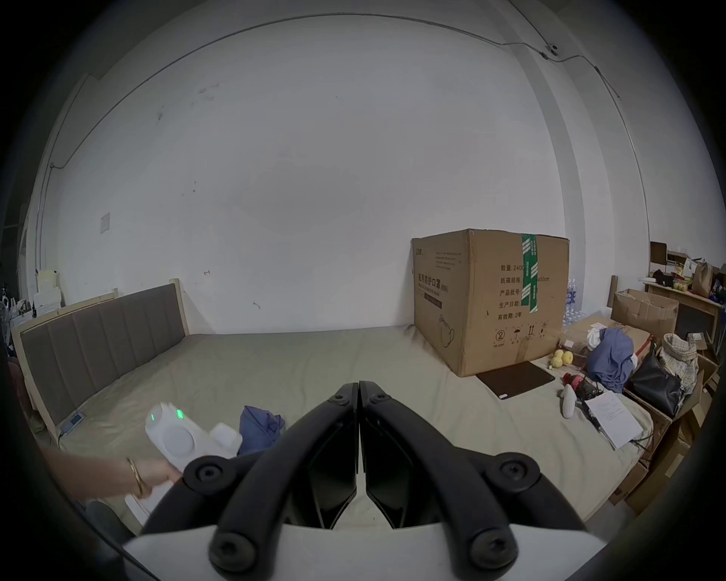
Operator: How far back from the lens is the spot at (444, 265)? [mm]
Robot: Maybe 780 mm.
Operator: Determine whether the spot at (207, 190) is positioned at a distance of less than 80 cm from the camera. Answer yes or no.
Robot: No
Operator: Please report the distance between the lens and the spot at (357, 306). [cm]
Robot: 121.9 cm or so.
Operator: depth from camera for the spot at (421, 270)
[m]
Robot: Depth: 1.072 m.
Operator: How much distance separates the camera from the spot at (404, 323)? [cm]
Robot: Estimated at 126.2 cm.
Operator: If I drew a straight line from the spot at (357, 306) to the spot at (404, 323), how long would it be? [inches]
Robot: 11.9 in or so.
